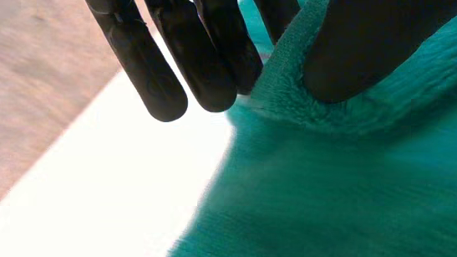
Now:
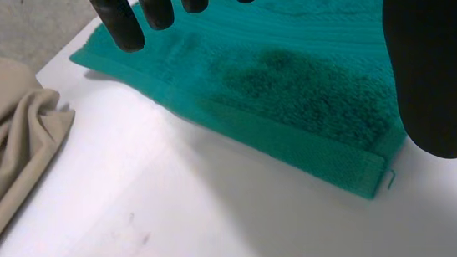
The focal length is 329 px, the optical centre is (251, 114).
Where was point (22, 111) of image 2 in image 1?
out of view
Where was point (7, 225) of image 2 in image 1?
out of view
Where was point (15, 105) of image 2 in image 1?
out of view
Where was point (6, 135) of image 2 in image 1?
out of view
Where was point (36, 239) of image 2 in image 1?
out of view
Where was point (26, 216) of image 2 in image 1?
out of view
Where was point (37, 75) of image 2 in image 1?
out of view
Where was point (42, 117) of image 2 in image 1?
out of view
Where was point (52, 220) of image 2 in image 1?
out of view
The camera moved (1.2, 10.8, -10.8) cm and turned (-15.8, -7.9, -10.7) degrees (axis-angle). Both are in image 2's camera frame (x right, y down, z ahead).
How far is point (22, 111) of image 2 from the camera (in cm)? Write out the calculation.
Match in image 1: out of view, so can't triangulate
Depth ≈ 32.7 cm
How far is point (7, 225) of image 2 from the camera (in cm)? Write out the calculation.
Match in image 1: out of view, so can't triangulate
Depth ≈ 27.7 cm
